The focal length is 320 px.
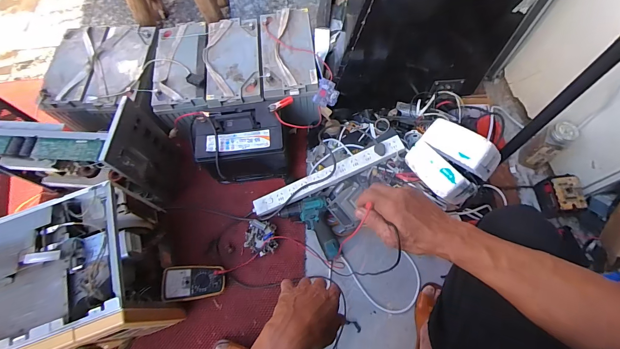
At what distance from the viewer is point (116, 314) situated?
63.1cm

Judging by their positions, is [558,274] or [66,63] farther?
[66,63]

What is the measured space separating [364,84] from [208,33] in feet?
1.76

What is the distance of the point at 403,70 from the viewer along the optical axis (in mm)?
1030

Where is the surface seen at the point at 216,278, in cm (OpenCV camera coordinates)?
(-26.6, 29.8, 90.3)

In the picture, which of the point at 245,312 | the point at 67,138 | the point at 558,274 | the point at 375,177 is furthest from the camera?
the point at 375,177

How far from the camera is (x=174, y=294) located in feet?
2.82

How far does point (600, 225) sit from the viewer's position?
0.87 m

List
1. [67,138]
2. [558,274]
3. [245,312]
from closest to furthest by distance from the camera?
[558,274], [67,138], [245,312]

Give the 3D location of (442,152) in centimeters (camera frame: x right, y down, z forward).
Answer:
(30.4, -5.0, 72.7)

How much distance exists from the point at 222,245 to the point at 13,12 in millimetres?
1569

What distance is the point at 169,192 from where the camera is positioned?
40.80 inches

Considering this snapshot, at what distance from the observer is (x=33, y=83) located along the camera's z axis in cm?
126.9

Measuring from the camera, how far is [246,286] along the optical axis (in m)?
0.93

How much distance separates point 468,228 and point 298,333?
0.859ft

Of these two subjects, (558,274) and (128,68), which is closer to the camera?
(558,274)

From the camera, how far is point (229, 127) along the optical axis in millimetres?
917

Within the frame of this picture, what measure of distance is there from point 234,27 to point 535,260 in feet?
3.36

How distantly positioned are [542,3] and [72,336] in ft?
4.53

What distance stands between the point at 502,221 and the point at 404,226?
149mm

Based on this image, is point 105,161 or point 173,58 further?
point 173,58

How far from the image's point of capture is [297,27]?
1005mm

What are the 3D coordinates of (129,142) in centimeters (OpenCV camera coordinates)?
(-47.5, -8.5, 83.6)
